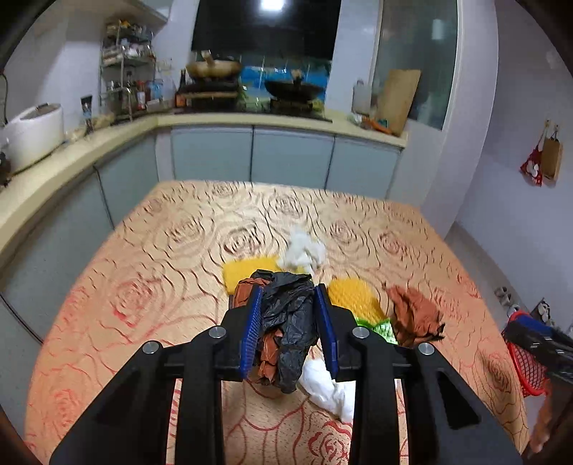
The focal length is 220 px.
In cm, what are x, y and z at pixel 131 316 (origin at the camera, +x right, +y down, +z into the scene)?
(-17.5, 8.9, 19.3)

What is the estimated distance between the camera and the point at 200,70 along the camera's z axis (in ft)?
2.529

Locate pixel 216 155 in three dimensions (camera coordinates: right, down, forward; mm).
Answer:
(-306, -361, 884)

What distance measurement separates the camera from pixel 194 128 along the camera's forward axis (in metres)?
0.798

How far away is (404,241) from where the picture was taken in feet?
1.243

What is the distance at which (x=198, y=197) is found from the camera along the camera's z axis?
417mm

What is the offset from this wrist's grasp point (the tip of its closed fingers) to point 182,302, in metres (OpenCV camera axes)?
(-0.118, 0.039, 0.094)

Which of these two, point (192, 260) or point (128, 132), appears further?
point (128, 132)

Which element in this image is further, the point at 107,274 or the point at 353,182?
the point at 353,182

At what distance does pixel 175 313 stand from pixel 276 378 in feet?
0.548

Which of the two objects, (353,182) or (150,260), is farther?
(353,182)

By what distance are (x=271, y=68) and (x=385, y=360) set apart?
152.2 centimetres

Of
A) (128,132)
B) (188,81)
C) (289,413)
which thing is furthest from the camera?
(188,81)

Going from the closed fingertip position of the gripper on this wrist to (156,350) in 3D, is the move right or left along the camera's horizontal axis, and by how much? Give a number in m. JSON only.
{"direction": "left", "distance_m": 0.045}

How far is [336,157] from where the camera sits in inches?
38.02

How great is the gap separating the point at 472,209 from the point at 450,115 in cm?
167.2

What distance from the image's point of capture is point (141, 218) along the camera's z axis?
33.9 cm

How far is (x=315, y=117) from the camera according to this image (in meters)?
0.945

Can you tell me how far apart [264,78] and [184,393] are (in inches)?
59.71

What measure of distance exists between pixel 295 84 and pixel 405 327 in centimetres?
102.5

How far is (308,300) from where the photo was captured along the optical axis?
11.3 centimetres

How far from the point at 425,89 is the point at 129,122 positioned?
4.495ft

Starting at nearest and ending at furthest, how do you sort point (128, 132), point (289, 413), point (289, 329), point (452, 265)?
point (289, 329), point (289, 413), point (452, 265), point (128, 132)

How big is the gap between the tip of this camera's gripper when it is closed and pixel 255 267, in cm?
13.4

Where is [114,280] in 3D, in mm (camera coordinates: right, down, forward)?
(-229, 58, 224)

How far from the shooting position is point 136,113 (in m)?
0.790

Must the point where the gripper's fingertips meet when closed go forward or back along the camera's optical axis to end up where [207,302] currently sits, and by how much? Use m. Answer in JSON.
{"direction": "forward", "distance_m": 0.101}
